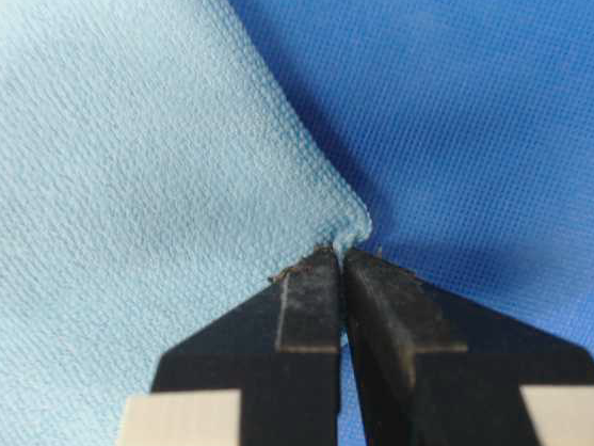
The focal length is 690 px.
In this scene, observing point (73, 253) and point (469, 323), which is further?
point (73, 253)

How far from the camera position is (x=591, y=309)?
161mm

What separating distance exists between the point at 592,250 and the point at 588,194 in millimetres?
13

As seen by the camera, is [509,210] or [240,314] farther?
[509,210]

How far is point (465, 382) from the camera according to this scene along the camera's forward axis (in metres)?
0.082

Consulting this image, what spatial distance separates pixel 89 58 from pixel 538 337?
11.0cm

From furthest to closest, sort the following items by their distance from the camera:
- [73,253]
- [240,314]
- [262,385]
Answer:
1. [73,253]
2. [240,314]
3. [262,385]

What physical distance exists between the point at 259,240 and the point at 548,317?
0.070m

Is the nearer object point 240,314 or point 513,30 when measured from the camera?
point 240,314

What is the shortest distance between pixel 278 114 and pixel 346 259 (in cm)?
3.7

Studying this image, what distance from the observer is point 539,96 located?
0.517 feet

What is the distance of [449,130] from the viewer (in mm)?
158

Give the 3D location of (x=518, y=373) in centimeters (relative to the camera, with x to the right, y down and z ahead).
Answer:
(2.7, 1.8, 8.4)

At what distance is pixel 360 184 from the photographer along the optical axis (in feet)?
0.519

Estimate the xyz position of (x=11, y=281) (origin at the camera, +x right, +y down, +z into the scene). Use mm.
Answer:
(-62, 13, 150)

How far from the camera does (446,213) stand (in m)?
0.159

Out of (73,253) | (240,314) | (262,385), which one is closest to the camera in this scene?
(262,385)

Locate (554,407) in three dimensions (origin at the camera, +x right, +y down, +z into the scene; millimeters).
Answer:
(29, 21, 79)

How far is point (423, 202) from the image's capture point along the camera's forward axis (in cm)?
15.9

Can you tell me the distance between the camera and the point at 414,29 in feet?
0.511

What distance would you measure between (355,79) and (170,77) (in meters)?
0.041

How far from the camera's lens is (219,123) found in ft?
0.504
